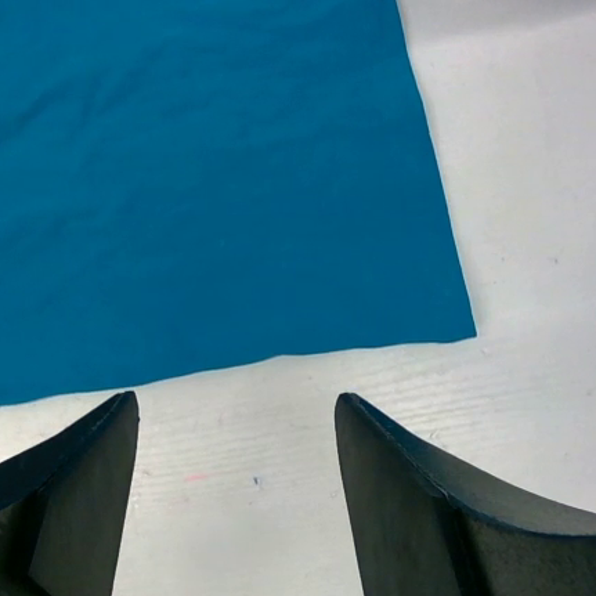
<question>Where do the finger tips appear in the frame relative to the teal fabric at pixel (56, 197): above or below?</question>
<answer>The finger tips appear below the teal fabric at pixel (56, 197) in the frame.</answer>
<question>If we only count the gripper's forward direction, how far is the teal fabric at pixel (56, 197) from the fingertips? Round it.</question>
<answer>I'd say 16cm.</answer>
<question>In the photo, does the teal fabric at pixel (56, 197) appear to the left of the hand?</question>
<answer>yep</answer>
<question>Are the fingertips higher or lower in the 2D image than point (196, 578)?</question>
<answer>The fingertips are higher in the 2D image.</answer>
